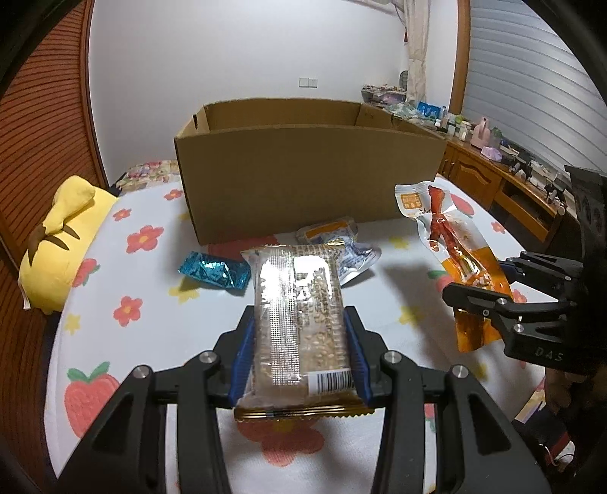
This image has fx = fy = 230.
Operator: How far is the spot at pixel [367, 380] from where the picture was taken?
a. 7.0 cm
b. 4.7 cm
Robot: a. 7.0 cm
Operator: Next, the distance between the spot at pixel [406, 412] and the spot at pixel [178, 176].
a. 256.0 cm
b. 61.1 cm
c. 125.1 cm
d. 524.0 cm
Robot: c. 125.1 cm
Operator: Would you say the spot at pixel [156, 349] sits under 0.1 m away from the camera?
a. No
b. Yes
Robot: a. No
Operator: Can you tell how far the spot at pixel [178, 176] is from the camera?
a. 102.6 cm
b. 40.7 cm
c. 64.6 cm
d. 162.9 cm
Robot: a. 102.6 cm
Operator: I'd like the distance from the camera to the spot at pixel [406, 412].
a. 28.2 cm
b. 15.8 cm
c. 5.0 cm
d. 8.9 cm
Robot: c. 5.0 cm
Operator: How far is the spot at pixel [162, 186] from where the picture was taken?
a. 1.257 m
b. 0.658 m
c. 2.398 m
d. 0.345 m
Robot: d. 0.345 m
